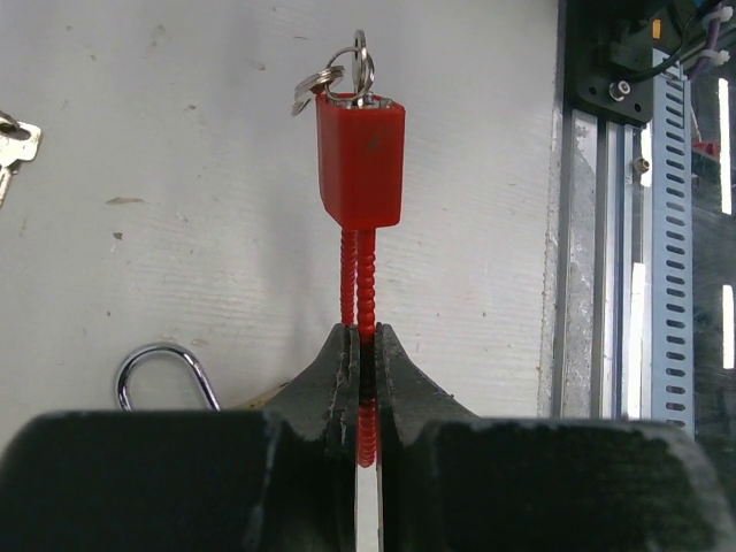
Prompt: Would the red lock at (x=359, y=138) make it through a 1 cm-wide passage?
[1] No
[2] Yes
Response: [1] No

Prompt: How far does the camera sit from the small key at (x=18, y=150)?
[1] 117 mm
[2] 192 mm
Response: [2] 192 mm

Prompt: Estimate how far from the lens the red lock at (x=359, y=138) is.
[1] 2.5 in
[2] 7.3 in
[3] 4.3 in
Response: [3] 4.3 in

